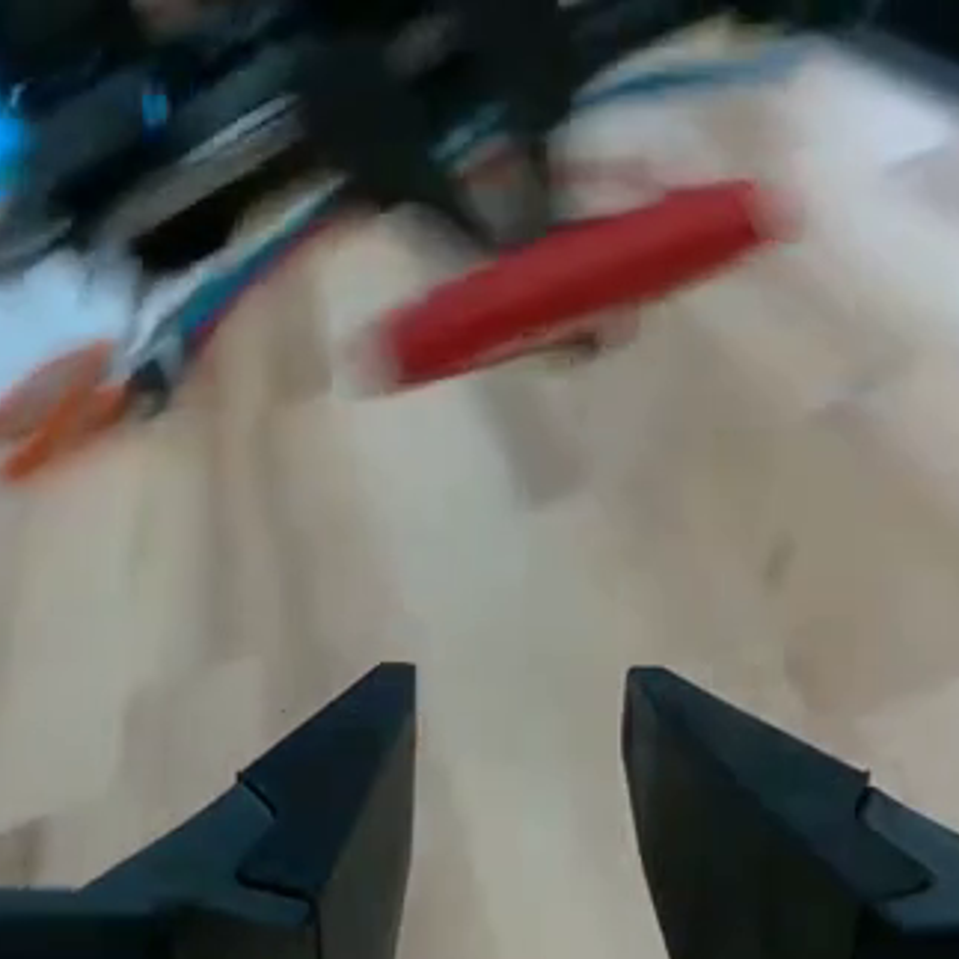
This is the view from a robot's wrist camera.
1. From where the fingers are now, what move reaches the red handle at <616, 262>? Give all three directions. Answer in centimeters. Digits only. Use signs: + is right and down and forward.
+2.1, -4.4, +7.8
